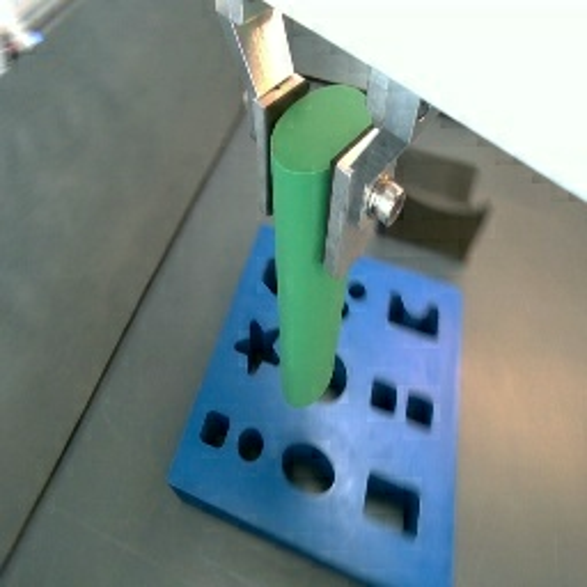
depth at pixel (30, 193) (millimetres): 347
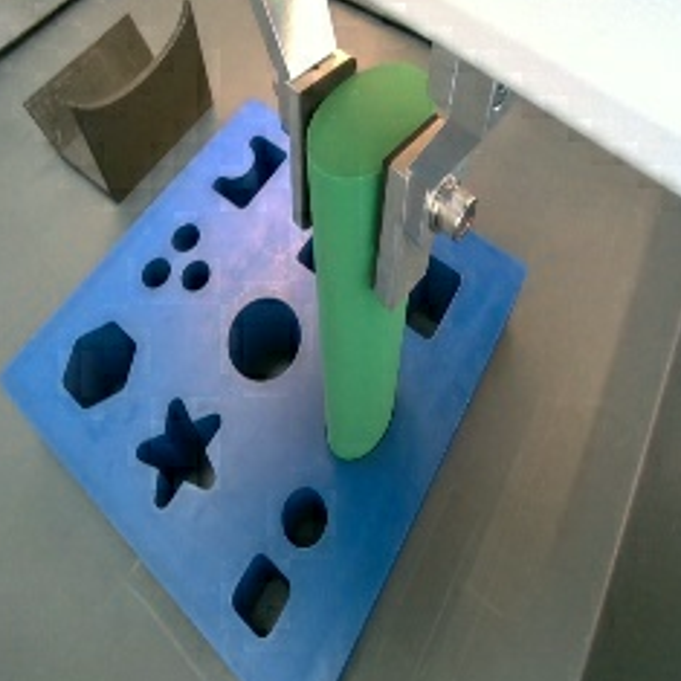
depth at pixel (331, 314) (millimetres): 165
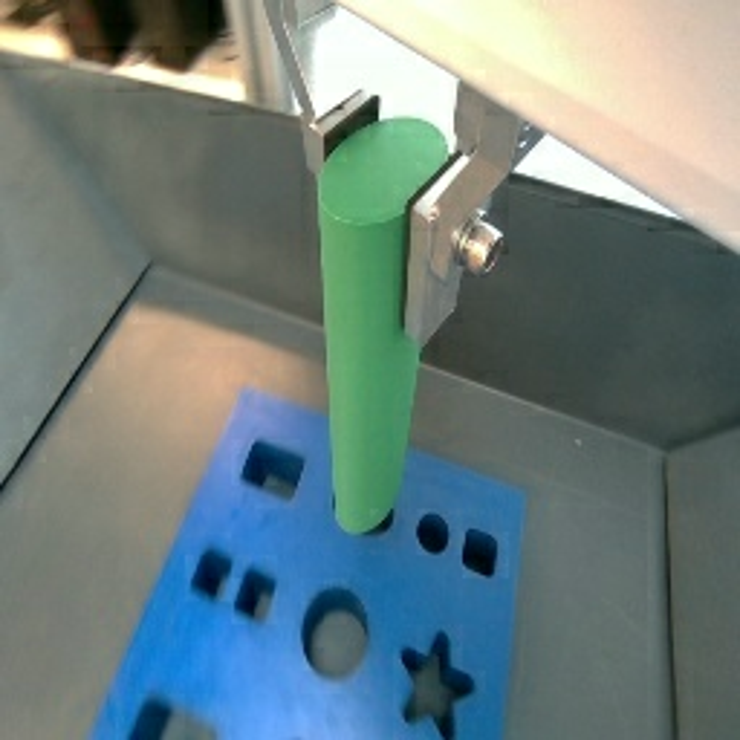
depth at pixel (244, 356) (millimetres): 442
